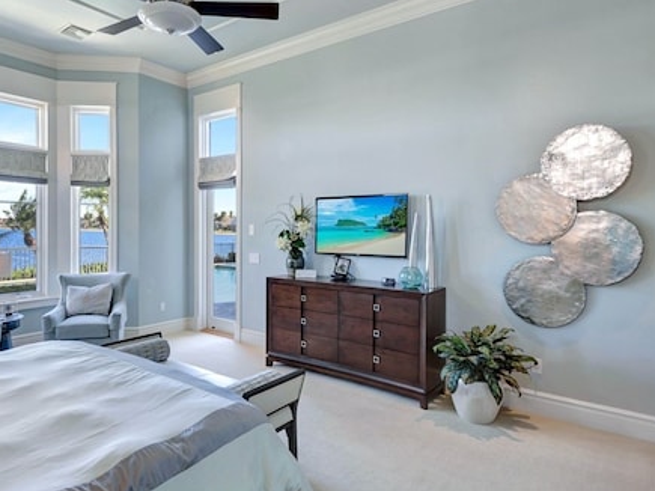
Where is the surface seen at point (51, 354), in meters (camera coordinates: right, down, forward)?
(-1.57, 0.62, 2.28)

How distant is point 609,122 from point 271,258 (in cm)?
337

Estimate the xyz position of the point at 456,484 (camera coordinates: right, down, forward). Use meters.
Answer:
(0.71, 1.33, 2.53)

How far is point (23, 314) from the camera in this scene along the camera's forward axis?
4.62 metres

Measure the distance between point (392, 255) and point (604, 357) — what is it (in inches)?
68.2

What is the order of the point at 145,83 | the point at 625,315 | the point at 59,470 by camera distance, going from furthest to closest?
the point at 145,83, the point at 625,315, the point at 59,470

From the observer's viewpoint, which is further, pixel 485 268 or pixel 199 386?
pixel 485 268

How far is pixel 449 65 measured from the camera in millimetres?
3891

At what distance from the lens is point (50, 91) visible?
4.86 m

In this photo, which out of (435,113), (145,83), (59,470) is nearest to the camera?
(59,470)

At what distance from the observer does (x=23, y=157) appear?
4631 mm

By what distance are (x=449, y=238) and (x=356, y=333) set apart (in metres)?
1.17

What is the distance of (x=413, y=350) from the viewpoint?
3611mm

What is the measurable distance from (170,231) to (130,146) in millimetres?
1213

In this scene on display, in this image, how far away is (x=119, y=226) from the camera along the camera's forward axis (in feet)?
16.9

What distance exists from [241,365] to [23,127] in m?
3.85

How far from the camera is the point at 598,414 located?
11.1ft

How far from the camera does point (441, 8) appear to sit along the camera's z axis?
12.8 ft

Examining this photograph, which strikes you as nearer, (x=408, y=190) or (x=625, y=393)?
(x=625, y=393)

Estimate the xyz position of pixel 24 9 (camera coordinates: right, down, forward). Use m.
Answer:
(-2.94, -2.29, 3.80)

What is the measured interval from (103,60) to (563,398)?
19.4ft

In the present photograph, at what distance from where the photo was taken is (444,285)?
392 cm

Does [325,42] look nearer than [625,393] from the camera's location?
No
